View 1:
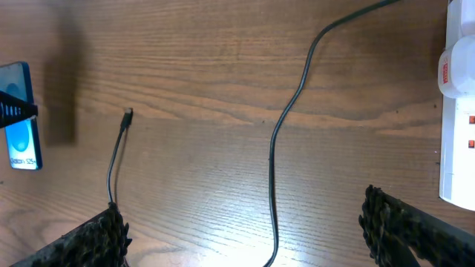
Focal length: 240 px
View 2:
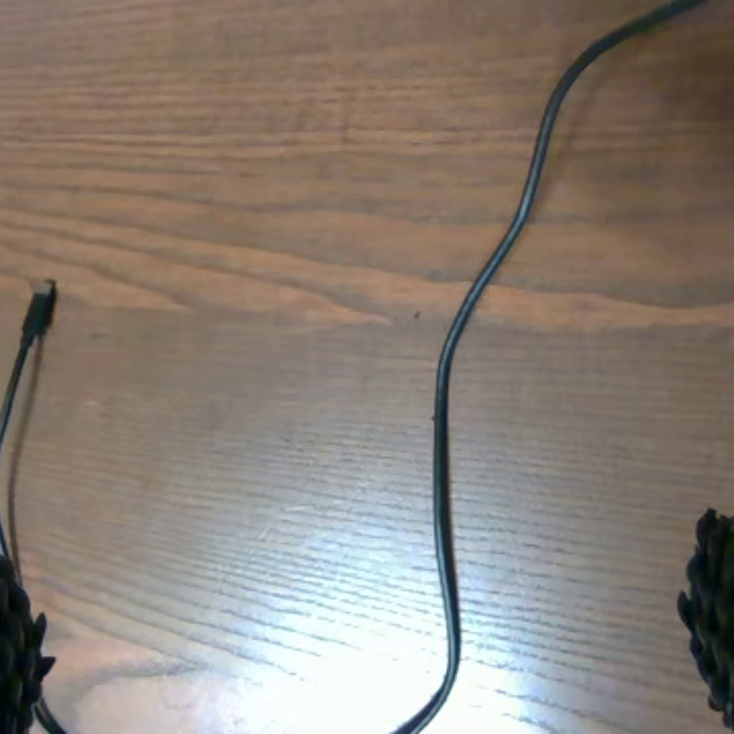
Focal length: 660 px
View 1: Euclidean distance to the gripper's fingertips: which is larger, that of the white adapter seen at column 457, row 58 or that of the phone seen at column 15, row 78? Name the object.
The phone
